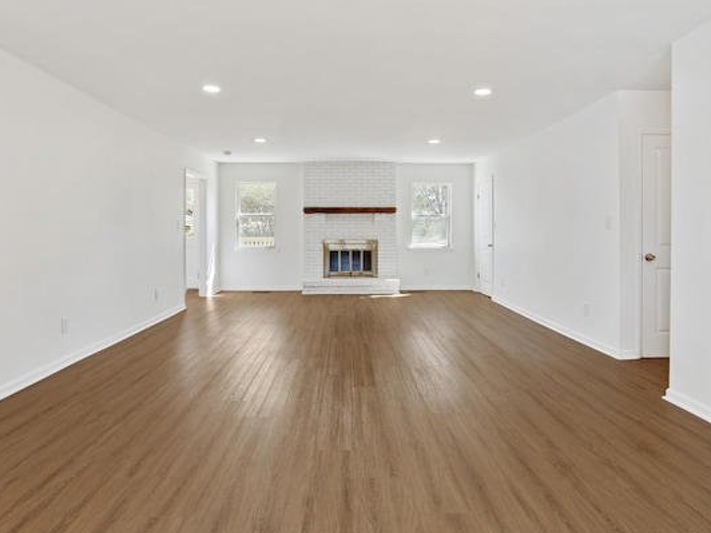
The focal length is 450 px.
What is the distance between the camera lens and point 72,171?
3.89m

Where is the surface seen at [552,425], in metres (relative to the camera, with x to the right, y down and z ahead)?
(1.13, 0.91, 2.57)

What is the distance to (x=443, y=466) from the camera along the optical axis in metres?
2.11

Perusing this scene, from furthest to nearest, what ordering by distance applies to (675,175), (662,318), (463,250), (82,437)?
1. (463,250)
2. (662,318)
3. (675,175)
4. (82,437)

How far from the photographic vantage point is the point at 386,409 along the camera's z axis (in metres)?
2.82

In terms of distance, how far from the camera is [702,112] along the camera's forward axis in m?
2.78

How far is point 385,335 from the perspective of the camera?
16.2ft

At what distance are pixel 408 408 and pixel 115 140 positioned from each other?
12.9 feet

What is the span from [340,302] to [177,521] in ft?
18.8

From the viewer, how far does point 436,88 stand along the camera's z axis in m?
3.92

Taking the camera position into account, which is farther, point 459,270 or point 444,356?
point 459,270

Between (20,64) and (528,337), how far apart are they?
505cm

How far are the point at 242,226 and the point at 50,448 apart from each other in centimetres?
656

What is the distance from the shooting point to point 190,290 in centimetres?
892

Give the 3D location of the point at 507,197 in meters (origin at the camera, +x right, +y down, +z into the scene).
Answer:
(2.28, -1.04, 6.76)

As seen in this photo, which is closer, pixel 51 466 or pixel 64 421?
pixel 51 466

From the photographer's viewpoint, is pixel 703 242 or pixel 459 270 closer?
pixel 703 242

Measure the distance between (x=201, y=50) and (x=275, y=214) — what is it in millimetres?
5545

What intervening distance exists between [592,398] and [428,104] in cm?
297

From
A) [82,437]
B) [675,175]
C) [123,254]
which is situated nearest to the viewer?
[82,437]

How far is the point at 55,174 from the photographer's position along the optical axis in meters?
3.66

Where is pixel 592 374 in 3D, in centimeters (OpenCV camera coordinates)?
(186, 85, 351)

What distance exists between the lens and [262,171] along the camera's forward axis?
8533 mm
